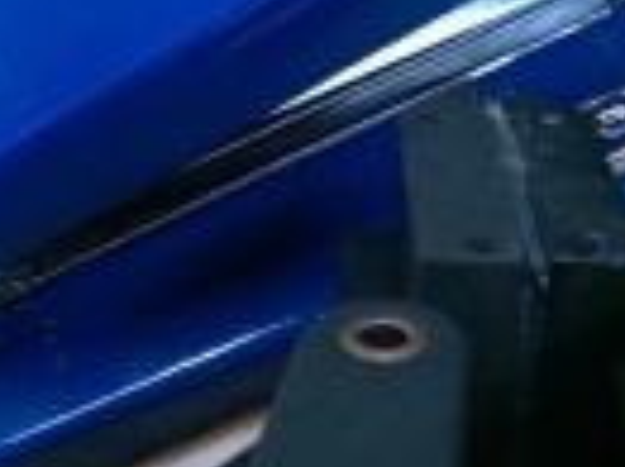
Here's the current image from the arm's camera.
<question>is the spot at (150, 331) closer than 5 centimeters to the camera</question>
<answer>No</answer>
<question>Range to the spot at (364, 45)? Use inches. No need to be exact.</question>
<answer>4 inches</answer>
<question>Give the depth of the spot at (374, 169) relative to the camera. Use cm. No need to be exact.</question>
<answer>12 centimeters</answer>
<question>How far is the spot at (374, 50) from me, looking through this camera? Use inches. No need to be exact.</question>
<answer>4 inches</answer>
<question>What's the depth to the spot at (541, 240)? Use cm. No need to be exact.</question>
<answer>7 centimeters</answer>
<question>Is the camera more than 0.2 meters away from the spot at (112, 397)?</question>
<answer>No</answer>
